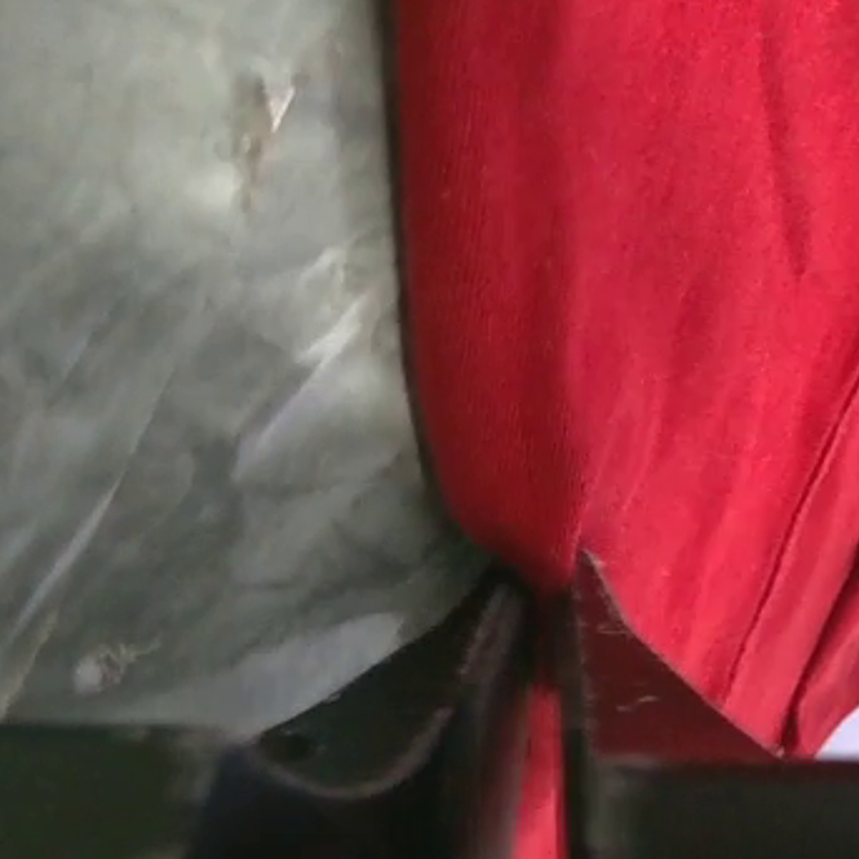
- TCP lateral offset to the red cloth @ [772, 123] (inches; count right as positive): +1.3
- the red cloth @ [772, 123] ahead of fingertips along the approach axis (inches): 1.5
